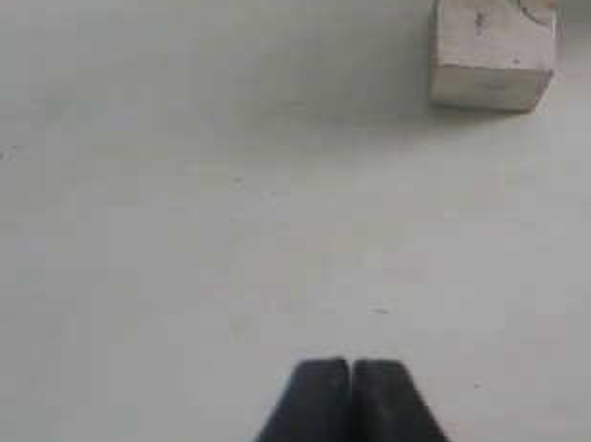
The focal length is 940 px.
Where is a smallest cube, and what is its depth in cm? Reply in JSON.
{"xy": [494, 22], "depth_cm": 31.8}
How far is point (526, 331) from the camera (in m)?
0.325
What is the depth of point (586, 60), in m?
0.356
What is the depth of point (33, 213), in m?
0.341
